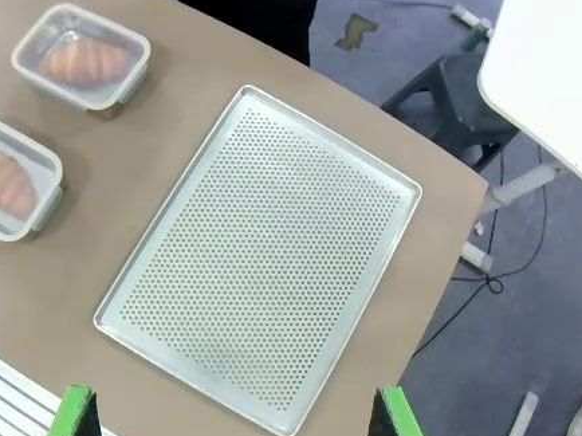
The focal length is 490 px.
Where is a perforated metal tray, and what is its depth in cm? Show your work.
Location: (266, 259)
Edges: (189, 384), (339, 134)
Size in the image = √((339 − 189)² + (384 − 134)²) = 292 px
Actual size ≈ 40.8 cm
Depth = focal length × actual size / size in the image = 490 × 40.8 / 292 = 68.5 cm
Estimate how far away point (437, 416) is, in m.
1.475
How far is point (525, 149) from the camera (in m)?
1.631
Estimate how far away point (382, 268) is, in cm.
65.3
